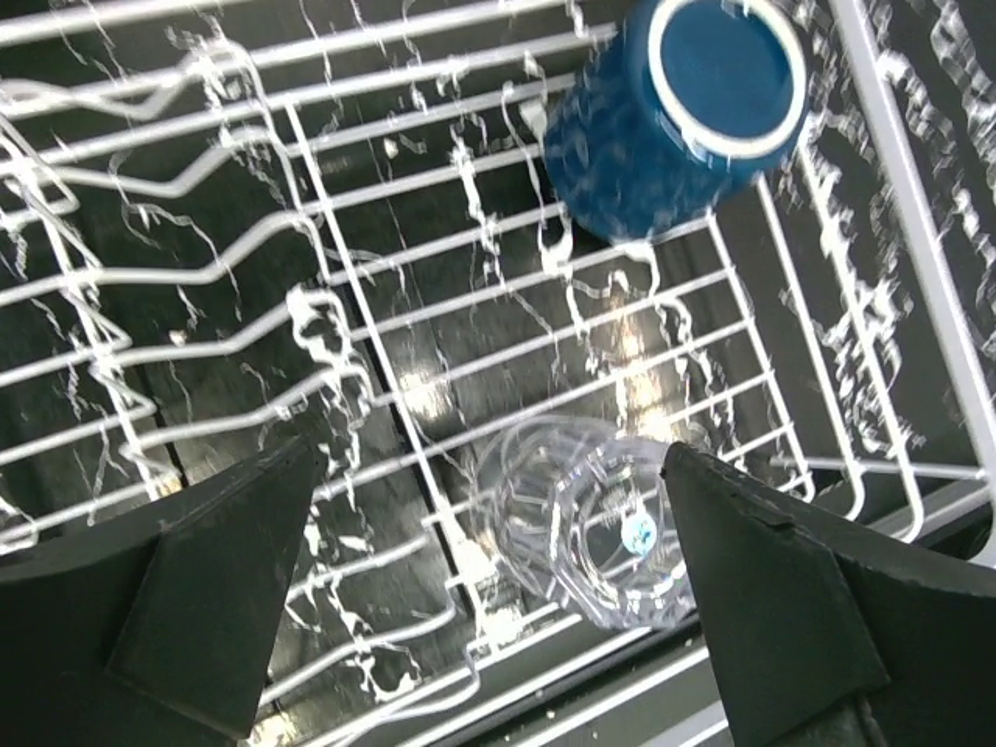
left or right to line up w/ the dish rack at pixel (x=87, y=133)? Left
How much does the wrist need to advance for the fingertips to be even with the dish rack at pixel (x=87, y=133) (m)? 0.174 meters
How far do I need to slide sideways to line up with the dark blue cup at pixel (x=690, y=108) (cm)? Right 7.1 centimeters
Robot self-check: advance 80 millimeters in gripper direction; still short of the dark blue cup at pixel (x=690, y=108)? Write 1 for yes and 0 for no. 1
